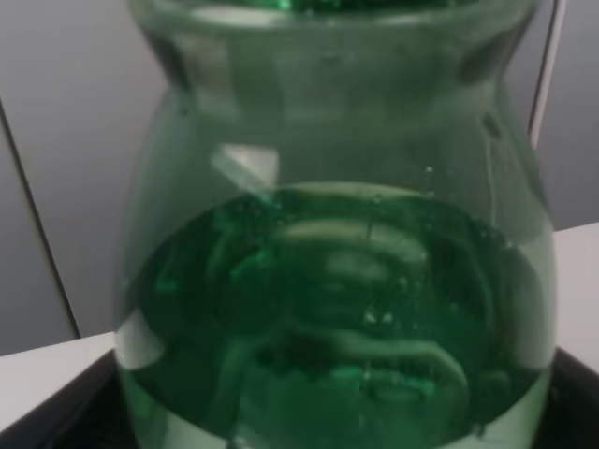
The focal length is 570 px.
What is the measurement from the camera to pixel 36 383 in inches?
10.00
